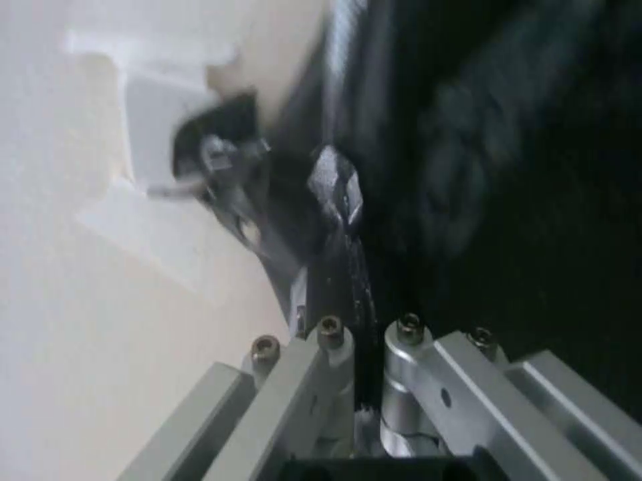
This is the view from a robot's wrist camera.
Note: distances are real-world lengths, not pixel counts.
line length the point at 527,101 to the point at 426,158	0.044 m
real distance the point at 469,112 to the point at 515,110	0.019 m
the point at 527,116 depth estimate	0.138 m
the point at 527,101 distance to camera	0.136 m
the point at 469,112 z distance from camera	0.140 m
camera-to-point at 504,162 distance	0.145 m
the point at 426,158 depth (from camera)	0.144 m
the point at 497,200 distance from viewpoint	0.148 m
